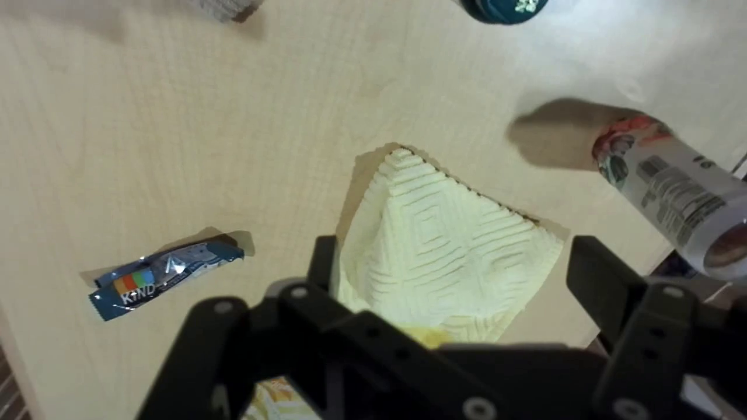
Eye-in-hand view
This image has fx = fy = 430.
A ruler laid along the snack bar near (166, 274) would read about 14.9 centimeters.
